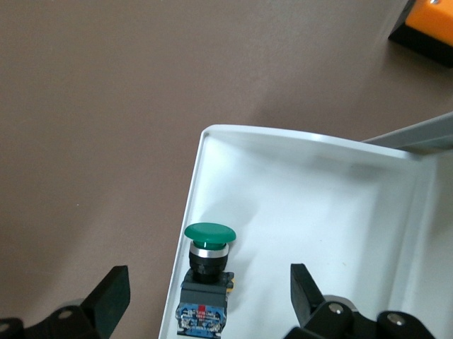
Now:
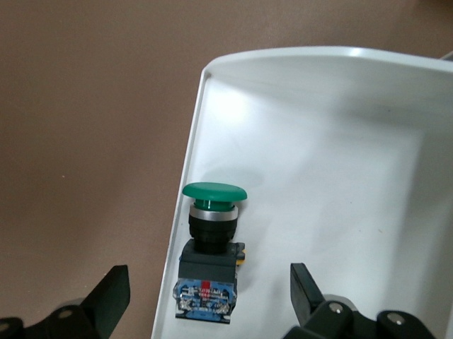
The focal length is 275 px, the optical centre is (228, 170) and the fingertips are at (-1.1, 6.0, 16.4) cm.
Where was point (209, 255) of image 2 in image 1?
[205, 284]
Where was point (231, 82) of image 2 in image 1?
[226, 140]
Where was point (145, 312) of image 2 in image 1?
[150, 325]
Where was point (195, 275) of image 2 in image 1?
[193, 300]
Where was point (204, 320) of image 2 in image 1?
[199, 337]
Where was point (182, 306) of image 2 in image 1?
[182, 325]
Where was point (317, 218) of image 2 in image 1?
[293, 253]
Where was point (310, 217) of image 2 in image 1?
[287, 252]
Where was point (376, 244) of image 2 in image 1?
[341, 275]
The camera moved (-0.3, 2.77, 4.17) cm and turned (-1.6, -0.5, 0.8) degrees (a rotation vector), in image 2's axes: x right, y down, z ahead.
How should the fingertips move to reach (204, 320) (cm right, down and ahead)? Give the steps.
Match in image 1: (199, 337)
Lens distortion: small
With the camera's turn undone = (199, 337) rotated by (1.6, 0.5, -0.8) degrees = (204, 327)
Disparity in y = 327 - 320 = 7 px, too small to triangulate
Estimated depth ≈ 15.2 cm
Right of the camera = (x - centre x) * depth / focal length = (204 - 228) * 15.2 / 275 = -1.3 cm
Down from the camera = (y - centre y) * depth / focal length = (320 - 170) * 15.2 / 275 = 8.3 cm
Offset = (right, down, depth) - fingertips = (-1.3, 8.3, 15.2) - (-1.1, 6.0, 16.4) = (-0.2, 2.3, -1.2) cm
If I closed now, would that point be between the fingertips? no
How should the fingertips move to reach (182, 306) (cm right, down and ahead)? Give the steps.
Match in image 1: (182, 325)
Lens distortion: small
With the camera's turn undone = (182, 325) rotated by (1.6, 0.5, -0.8) degrees = (187, 315)
Disparity in y = 315 - 306 = 9 px, too small to triangulate
Estimated depth ≈ 15.2 cm
Right of the camera = (x - centre x) * depth / focal length = (182 - 228) * 15.2 / 275 = -2.5 cm
Down from the camera = (y - centre y) * depth / focal length = (306 - 170) * 15.2 / 275 = 7.5 cm
Offset = (right, down, depth) - fingertips = (-2.5, 7.5, 15.2) - (-1.1, 6.0, 16.4) = (-1.4, 1.5, -1.2) cm
If I closed now, would that point be between the fingertips? maybe
